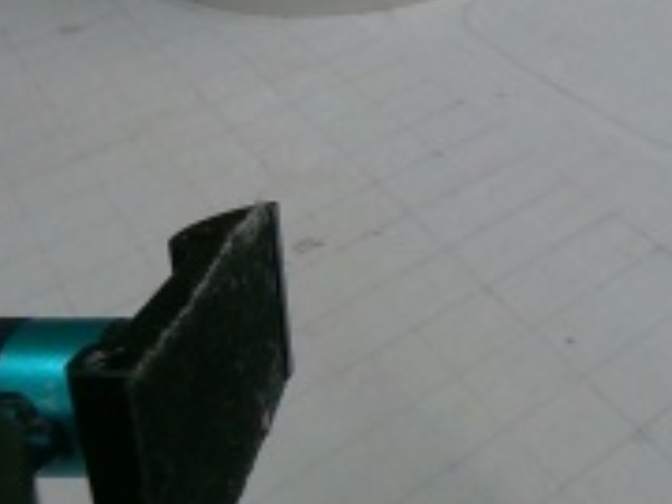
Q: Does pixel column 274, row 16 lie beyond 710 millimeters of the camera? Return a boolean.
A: false
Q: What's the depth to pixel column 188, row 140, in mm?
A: It's about 294 millimeters away.
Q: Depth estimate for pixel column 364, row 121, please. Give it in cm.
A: Close to 28.5 centimeters.
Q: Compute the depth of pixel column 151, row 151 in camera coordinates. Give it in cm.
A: I'd estimate 29.2 centimeters.
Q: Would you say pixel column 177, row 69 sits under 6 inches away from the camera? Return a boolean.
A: false
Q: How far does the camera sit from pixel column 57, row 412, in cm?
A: Close to 7.9 centimeters.
